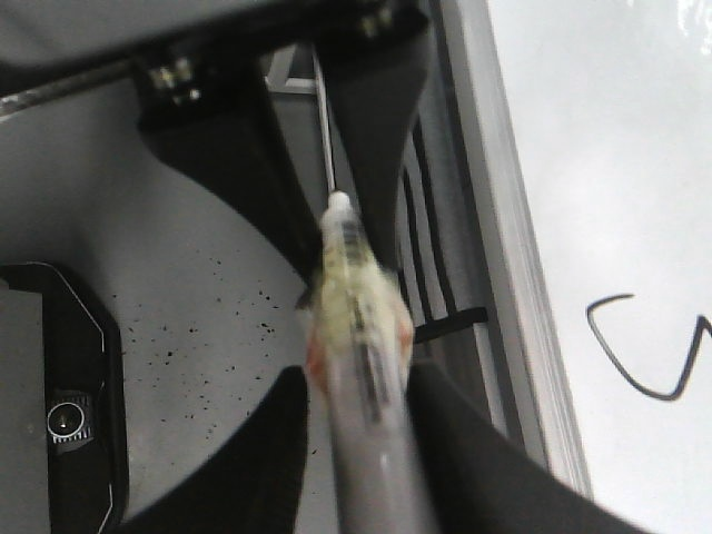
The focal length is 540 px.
- what depth is the point at [39, 61] at
Answer in cm. A rough figure will do. Say it as you would aloud.
- Ten centimetres.
- Can the camera see the barrel right now?
- Yes.
